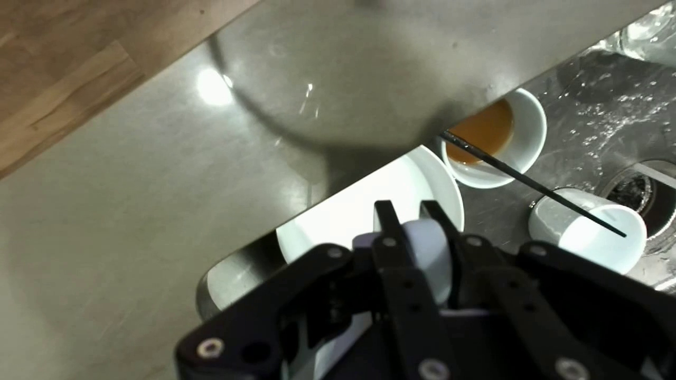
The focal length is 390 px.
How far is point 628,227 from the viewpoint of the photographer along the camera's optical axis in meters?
0.362

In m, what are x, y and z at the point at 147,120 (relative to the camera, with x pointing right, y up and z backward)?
(-0.091, 0.033, -0.182)

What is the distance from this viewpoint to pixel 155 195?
196mm

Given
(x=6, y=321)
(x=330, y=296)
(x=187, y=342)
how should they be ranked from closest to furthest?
(x=187, y=342), (x=330, y=296), (x=6, y=321)

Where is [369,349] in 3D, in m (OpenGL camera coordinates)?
(0.006, -0.035, -0.085)

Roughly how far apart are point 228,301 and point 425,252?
176 mm

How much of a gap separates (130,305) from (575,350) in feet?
0.724

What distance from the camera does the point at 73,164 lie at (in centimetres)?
18.8

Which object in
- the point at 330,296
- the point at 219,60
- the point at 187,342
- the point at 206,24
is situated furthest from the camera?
the point at 206,24

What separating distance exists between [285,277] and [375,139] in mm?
102

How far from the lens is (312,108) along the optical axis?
0.602 ft

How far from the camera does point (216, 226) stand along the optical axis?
20.3 centimetres

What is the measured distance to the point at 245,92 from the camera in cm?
17.9

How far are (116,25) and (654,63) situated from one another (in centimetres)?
111.0

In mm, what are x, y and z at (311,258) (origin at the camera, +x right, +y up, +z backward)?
(-9, -20, -117)

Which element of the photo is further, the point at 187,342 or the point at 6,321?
the point at 6,321

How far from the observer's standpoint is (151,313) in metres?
0.221

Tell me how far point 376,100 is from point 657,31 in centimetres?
32.2

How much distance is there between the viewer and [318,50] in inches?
6.86

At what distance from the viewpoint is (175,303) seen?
21.9 cm

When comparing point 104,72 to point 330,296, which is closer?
point 330,296

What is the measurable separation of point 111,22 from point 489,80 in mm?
1102

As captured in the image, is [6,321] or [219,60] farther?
[6,321]
